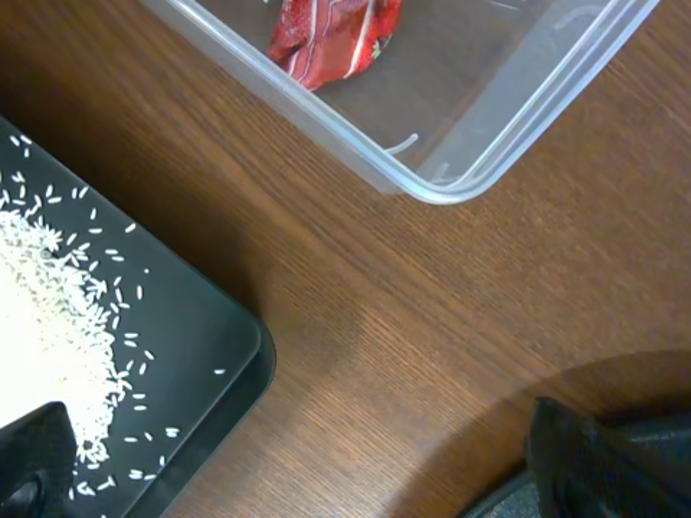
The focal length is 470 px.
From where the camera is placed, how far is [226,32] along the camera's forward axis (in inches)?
5.66

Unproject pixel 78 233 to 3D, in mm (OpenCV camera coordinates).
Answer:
(-137, -13, 227)

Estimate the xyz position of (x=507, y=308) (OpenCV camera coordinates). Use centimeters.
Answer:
(8.6, 2.7, 25.9)

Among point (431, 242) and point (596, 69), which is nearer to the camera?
point (596, 69)

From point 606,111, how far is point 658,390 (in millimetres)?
155

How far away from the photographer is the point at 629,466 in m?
0.071

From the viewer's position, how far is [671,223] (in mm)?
268

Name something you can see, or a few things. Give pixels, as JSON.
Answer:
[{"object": "clear box", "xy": [475, 160]}]

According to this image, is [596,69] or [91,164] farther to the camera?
[91,164]

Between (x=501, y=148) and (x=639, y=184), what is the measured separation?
15.3cm

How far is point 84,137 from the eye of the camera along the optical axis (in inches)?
9.15

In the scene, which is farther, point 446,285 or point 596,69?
point 446,285

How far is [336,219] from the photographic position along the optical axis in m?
0.247

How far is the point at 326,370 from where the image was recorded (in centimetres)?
25.0

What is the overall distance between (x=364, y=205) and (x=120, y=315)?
0.459 ft

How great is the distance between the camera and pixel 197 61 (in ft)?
0.778

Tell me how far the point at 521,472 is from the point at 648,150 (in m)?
0.187

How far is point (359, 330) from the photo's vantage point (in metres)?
0.251
